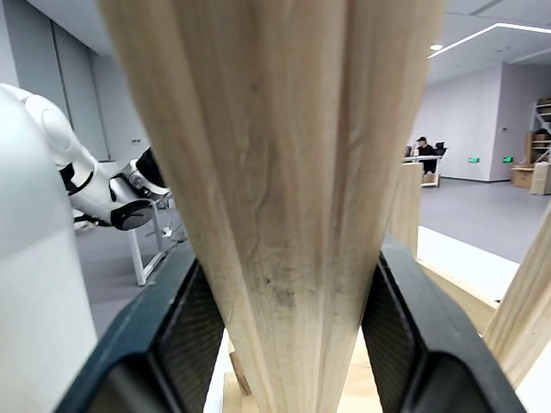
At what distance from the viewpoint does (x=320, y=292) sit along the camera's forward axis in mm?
66

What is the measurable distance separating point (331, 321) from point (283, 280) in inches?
0.87

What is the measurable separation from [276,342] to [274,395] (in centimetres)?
3.6

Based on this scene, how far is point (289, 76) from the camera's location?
43 millimetres

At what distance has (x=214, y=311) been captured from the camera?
3.00 inches

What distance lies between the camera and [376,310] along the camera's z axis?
0.068 metres

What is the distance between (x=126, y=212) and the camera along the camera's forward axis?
16.15 inches

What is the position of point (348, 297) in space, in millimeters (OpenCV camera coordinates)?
(17, 21, 69)

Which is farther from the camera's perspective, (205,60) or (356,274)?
(356,274)

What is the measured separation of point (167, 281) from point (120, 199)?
41.3 centimetres

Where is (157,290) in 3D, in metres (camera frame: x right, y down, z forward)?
(-0.030, 0.017, 0.061)

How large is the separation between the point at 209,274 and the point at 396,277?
0.045m

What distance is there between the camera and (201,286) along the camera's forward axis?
0.067m

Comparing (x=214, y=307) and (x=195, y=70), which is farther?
(x=214, y=307)

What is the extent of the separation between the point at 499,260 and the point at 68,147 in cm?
79.5

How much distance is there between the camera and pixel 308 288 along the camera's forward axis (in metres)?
0.065

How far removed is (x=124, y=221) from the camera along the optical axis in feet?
1.358

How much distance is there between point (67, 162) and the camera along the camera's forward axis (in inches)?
12.39

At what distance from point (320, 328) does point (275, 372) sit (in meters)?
0.028

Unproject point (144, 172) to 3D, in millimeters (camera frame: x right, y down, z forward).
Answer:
(-223, -74, 415)

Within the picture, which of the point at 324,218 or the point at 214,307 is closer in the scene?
the point at 324,218
